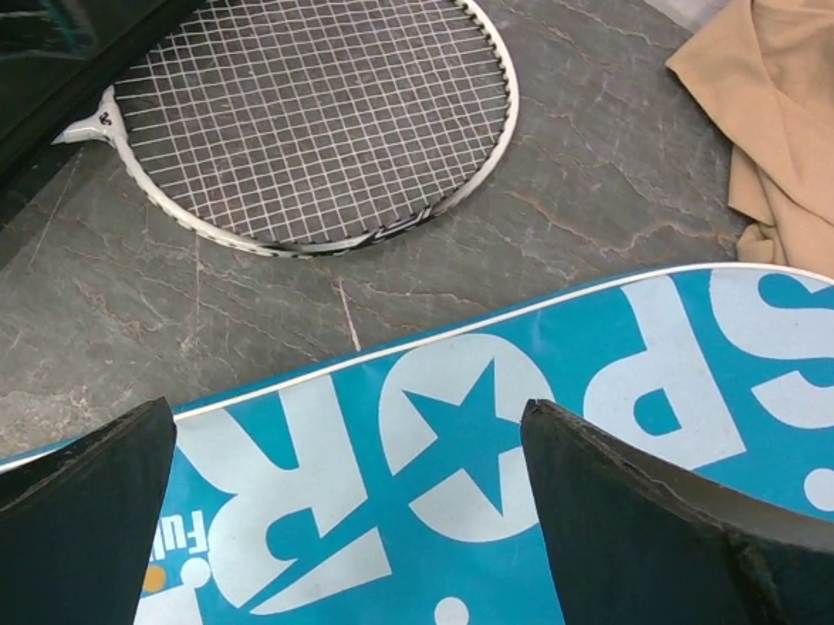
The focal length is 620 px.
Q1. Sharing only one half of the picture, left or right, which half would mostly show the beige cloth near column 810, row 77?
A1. Right.

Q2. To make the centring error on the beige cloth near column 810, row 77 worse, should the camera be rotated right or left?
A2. Left.

